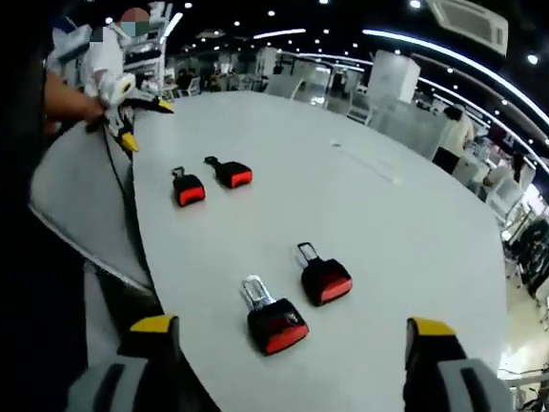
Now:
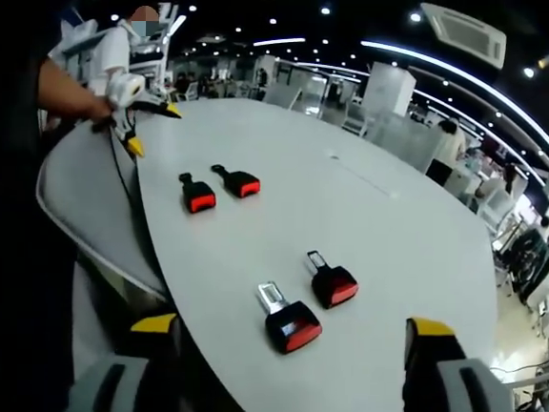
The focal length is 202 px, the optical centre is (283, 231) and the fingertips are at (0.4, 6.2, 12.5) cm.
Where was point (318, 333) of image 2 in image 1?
[305, 333]
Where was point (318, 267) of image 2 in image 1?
[309, 260]
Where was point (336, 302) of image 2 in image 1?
[328, 299]
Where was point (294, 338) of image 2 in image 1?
[277, 338]
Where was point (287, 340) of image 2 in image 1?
[270, 341]
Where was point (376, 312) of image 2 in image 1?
[371, 309]
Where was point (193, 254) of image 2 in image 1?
[181, 248]
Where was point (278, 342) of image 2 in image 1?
[261, 343]
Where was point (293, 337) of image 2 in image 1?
[277, 337]
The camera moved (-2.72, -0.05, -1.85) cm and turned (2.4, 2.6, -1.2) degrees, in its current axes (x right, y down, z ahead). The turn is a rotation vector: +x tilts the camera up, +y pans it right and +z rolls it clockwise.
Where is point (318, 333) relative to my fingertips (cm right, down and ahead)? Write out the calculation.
Match in image 1: (305, 333)
Lens distortion: too large to triangulate
Depth by eye ≈ 20.1 cm
Right of the camera ≈ 4.0 cm
Down from the camera ≈ 11.3 cm
Offset = (right, down, depth) - fingertips = (4.0, 11.3, 20.1) - (0.4, 6.2, 12.5) = (3.6, 5.1, 7.6) cm
Between the fingers? no
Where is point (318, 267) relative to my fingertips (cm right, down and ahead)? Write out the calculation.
Match in image 1: (309, 260)
Lens distortion: small
Without the rotation = (309, 260) rotated by (-2.4, -2.6, 1.2) degrees = (299, 269)
Disparity in x = 299 - 318 = -19 px
Pixels from centre = 299 - 283 = 16 px
Depth = (focal length × move right - pixels from centre × move ahead) / disparity = (202 × (-2.72) - 16 × (-1.85)) / (-19) = (-549.44 - (-29.6)) / (-19) = -519.84 / (-19) = 27.4 cm
Right of the camera ≈ 4.9 cm
Down from the camera ≈ 5.0 cm
Offset = (right, down, depth) - fingertips = (4.9, 5.0, 27.4) - (0.4, 6.2, 12.5) = (4.5, -1.2, 14.9) cm
Between the fingers? no
